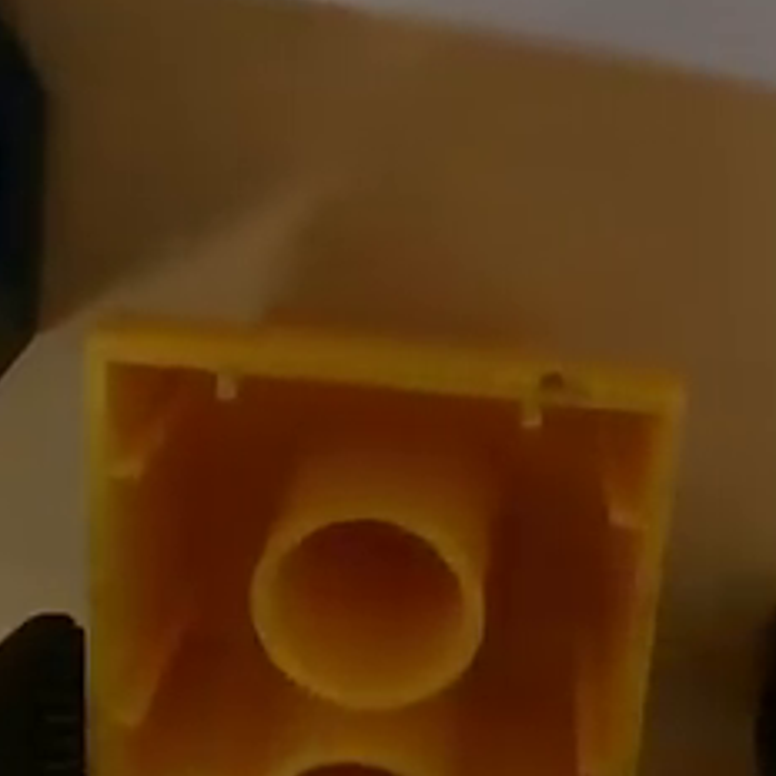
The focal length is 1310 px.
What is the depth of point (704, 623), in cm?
9.6
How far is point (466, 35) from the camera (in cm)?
8.6
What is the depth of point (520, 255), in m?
0.090
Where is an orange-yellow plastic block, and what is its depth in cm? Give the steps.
Position in the image: (379, 553)
Opposite edges: (95, 662), (647, 662)
Size in pixels = 647 - 95 = 552 px
Real size ≈ 3.3 cm
Depth = focal length * real size / size in pixels = 1310 * 3.3 / 552 = 7.8 cm
